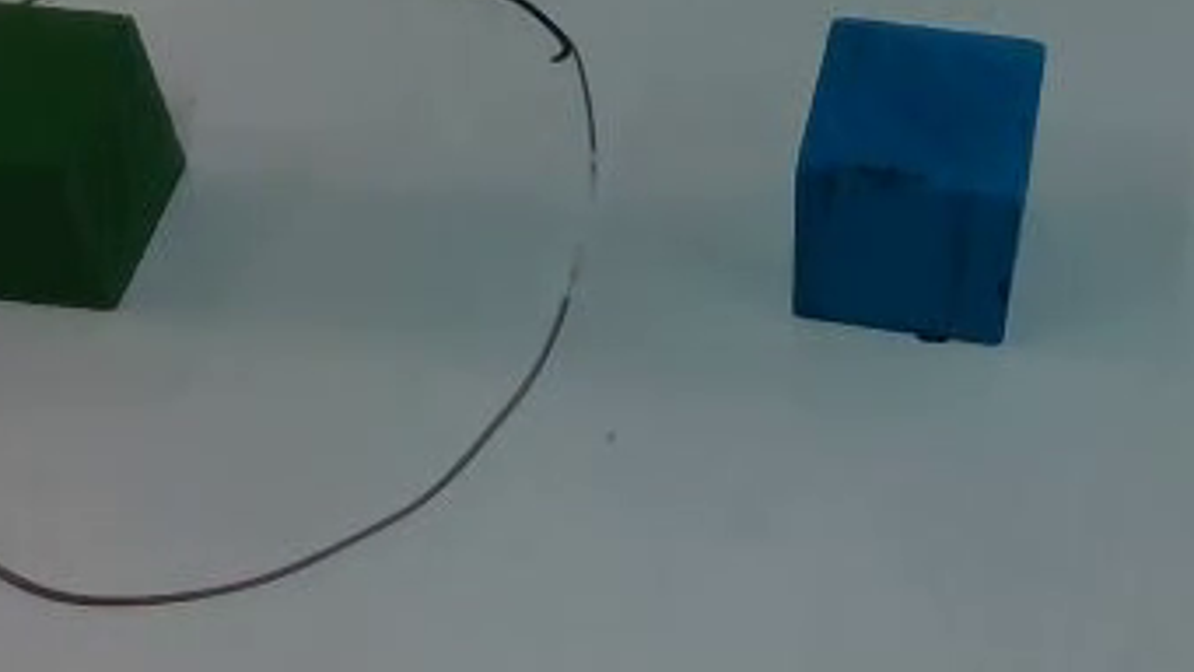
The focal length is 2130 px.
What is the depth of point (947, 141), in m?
0.46
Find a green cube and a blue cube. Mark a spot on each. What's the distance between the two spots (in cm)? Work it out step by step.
Green cube: pixel (5, 145), depth ≈ 46.1 cm
Blue cube: pixel (919, 180), depth ≈ 45.5 cm
Gap across the image ≈ 19.6 cm
Depth gap = 46.1 - 45.5 = 0.6 cm
Straight-line distance = √(gap across the image² + depth gap²) = √(19.6² + 0.6²) = 19.6 cm
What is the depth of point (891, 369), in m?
0.49
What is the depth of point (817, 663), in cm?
43.6
